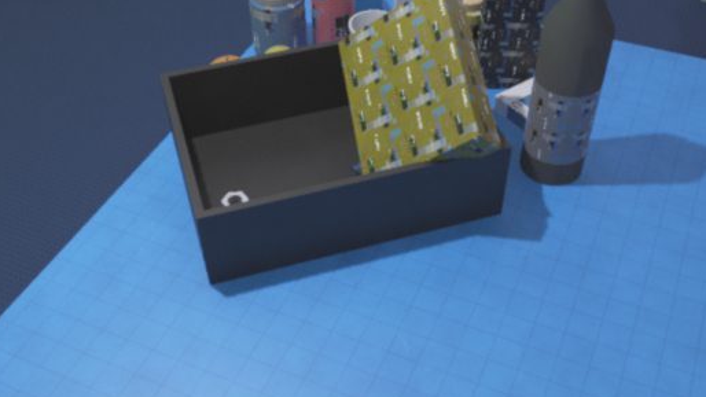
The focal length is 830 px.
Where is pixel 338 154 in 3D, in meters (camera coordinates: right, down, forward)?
(-0.021, -0.065, 1.214)

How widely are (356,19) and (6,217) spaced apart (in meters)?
1.136

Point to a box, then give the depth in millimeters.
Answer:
(418, 85), 1055 millimeters

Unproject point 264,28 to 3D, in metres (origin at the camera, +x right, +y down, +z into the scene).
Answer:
(-0.142, -0.274, 1.330)

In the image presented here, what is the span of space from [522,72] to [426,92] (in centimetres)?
31.8

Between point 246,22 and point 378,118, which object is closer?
point 378,118

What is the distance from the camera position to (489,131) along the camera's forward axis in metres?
1.013

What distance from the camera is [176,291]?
103.7cm

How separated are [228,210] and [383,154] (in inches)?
8.68

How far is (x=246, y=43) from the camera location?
253.4 centimetres

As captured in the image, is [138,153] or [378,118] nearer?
[378,118]

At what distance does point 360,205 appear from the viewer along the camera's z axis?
1.030 m

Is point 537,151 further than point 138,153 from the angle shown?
No

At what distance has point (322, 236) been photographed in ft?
3.435

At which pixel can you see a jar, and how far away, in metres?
(278, 11), 1.304 metres

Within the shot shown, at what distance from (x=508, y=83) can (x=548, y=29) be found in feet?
0.972

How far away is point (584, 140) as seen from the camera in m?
1.120

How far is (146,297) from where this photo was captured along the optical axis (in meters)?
1.031

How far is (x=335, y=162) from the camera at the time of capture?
1201 millimetres
